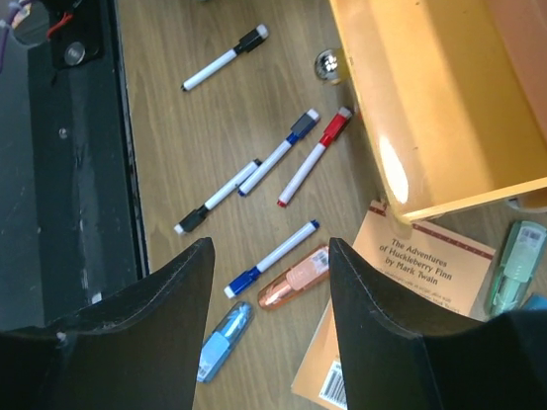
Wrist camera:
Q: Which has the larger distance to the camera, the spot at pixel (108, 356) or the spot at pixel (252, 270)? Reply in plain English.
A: That's the spot at pixel (252, 270).
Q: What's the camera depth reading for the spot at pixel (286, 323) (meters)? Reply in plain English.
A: 0.366 m or so.
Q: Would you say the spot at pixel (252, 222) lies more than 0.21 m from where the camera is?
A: Yes.
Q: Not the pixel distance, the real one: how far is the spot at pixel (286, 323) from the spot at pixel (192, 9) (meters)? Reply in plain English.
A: I'd say 0.366 m.
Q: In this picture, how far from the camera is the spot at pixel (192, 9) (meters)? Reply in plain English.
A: 0.449 m, roughly.
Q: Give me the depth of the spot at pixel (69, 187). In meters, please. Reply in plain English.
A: 0.461 m from the camera.
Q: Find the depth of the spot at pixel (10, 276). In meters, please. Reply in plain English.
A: Looks like 0.467 m.
